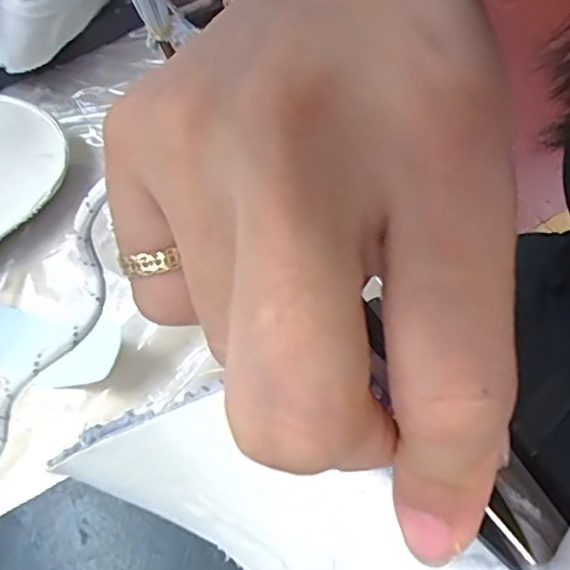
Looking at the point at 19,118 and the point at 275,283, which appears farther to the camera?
the point at 19,118

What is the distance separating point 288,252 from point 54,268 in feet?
1.35

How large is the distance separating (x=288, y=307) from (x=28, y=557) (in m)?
0.33

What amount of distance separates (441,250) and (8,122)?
48.8 centimetres

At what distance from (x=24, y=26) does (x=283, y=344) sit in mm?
518

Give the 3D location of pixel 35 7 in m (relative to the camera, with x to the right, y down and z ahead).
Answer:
(-0.205, -0.229, 0.484)

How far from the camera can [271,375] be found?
0.08 m

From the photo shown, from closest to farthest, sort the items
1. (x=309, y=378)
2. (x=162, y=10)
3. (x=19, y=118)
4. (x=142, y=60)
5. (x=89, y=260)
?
(x=309, y=378) → (x=89, y=260) → (x=162, y=10) → (x=19, y=118) → (x=142, y=60)

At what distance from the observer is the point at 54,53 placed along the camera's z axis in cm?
53.2

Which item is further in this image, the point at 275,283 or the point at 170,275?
the point at 170,275

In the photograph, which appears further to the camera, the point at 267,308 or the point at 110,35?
the point at 110,35

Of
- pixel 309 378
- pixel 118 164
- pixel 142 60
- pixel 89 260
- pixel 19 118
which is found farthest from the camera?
pixel 142 60

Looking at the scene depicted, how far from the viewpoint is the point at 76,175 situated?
1.578ft

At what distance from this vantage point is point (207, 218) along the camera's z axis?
0.344 ft

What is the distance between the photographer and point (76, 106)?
52.7 cm

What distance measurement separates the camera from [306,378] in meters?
0.08

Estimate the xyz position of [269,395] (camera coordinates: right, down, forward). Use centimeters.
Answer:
(-0.2, 1.4, 8.0)

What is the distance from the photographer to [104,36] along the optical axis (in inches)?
21.85

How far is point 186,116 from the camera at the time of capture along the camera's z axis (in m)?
0.10

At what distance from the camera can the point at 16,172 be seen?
494 mm

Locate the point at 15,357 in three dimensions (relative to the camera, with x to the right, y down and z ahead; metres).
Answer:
(-0.180, 0.048, 0.418)

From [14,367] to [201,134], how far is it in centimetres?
36.2
